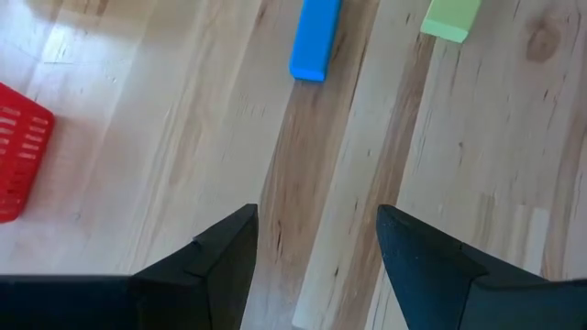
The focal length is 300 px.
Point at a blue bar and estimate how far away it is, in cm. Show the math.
Location: (318, 17)
Opposite edges: (296, 34), (332, 42)
Span in the image = sqrt((332 - 296)^2 + (42 - 34)^2) = 37 px
Actual span: about 2.5 cm
Distance from the camera = focal length * actual span / span in the image = 300 * 2.5 / 37 = 20.3 cm
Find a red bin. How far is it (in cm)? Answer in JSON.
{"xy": [27, 120], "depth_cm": 21.7}
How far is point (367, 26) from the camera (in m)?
0.214
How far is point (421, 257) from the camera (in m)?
0.079
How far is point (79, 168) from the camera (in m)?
0.234
